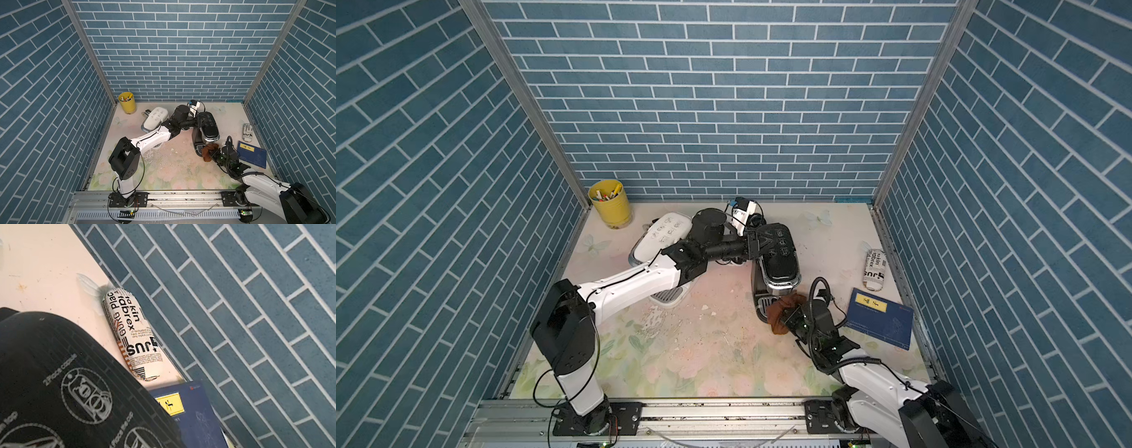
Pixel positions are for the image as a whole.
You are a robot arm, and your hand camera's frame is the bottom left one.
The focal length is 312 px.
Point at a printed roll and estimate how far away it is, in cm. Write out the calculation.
Location: (135, 335)
Edges: (113, 288), (154, 378)
Size in pixels = sqrt((154 - 113)^2 + (378 - 288)^2) = 99 px
Real size ≈ 15.3 cm
Distance = focal length * real size / size in pixels = 312 * 15.3 / 99 = 48.2 cm
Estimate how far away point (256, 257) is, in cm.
51.2
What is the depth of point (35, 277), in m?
0.463
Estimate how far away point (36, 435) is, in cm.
9.3
